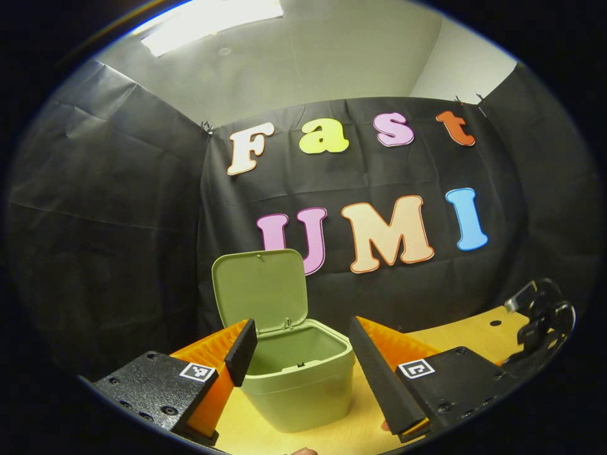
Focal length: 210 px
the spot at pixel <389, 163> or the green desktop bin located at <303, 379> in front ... The green desktop bin located at <303, 379>.
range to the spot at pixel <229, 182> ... 87.3 cm.
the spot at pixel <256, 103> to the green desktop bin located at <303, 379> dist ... 192.5 cm.
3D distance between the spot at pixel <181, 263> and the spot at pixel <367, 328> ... 81.3 cm.
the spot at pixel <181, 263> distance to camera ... 70.5 cm.
